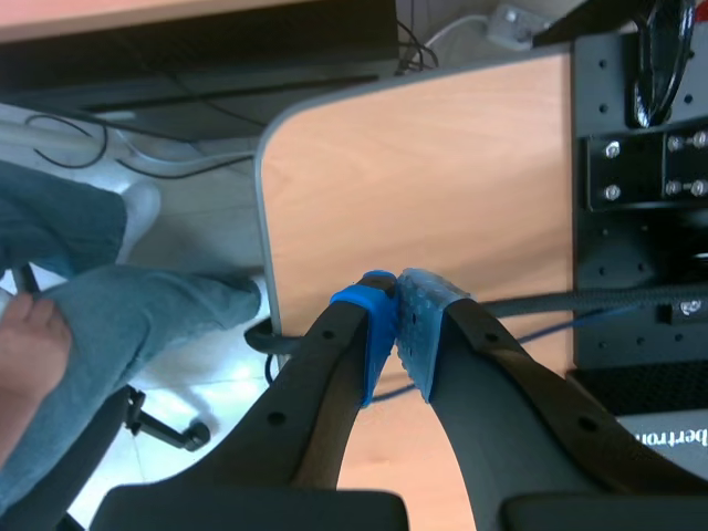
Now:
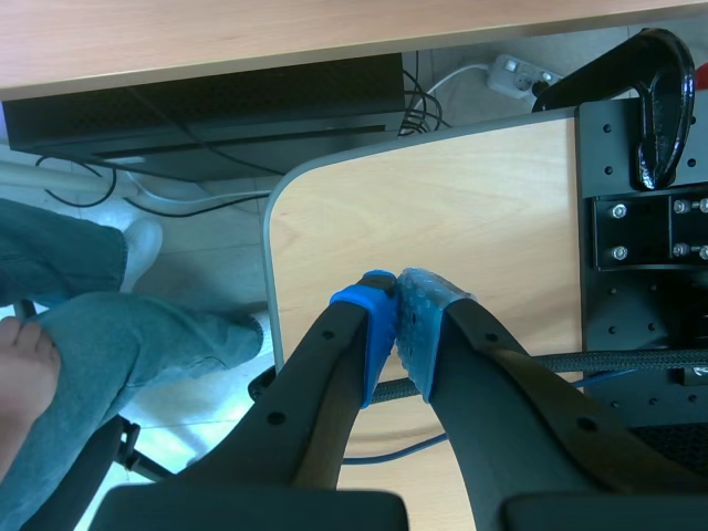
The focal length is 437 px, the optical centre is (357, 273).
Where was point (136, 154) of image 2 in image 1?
[127, 108]
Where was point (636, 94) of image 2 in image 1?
[634, 27]
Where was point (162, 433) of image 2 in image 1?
[164, 393]
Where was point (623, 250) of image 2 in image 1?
[615, 190]
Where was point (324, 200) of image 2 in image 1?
[316, 143]
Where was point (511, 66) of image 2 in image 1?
[511, 17]
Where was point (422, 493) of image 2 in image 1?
[415, 432]
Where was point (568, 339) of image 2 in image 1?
[559, 280]
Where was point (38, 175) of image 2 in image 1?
[25, 133]
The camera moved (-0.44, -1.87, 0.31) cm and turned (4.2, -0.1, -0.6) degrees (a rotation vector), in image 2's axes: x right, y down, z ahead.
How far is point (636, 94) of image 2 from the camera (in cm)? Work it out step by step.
In image 1: (634, 27)
Lens distortion: small
Without the rotation = (634, 27) rotated by (-4.2, 0.1, 0.6) degrees = (627, 70)
Shift in y = 70 − 94 = -24 px
Pixels from centre = 70 − 273 = -203 px
Depth = (focal length × move down − pixels from centre × move ahead) ÷ shift = (437 × (-1.87) − (-203) × 0.31) ÷ (-24) = (-817.19 − (-62.93)) ÷ (-24) = -754.26 ÷ (-24) = 31.4 cm
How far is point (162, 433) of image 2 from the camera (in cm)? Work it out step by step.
In image 1: (164, 393)
Lens distortion: small
Without the rotation = (164, 393) rotated by (-4.2, 0.1, 0.6) degrees = (159, 426)
Shift in y = 426 − 433 = -7 px, too small to triangulate
Depth by eye ≈ 113.0 cm
